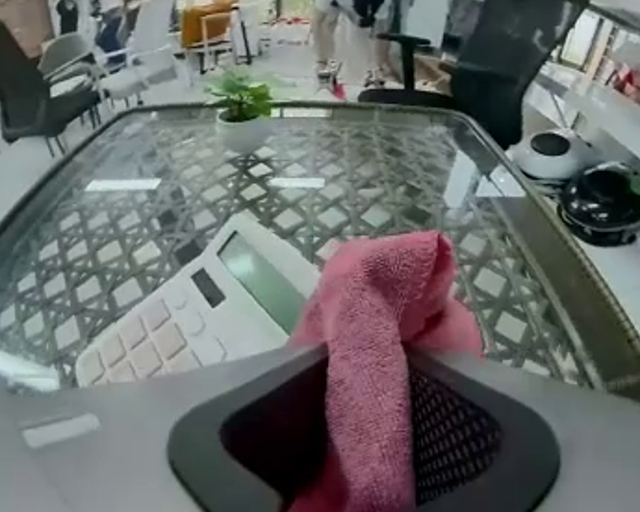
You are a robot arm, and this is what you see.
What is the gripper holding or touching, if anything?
The gripper is holding a pink cloth.
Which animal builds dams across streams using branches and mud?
The beaver
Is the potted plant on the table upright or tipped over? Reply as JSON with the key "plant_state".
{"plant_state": "upright"}
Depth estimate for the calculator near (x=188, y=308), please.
15.6 cm
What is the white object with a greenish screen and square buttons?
A calculator
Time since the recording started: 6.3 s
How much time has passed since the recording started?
6.3 s
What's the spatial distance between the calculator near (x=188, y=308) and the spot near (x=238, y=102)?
23.2 cm
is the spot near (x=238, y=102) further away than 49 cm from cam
nope
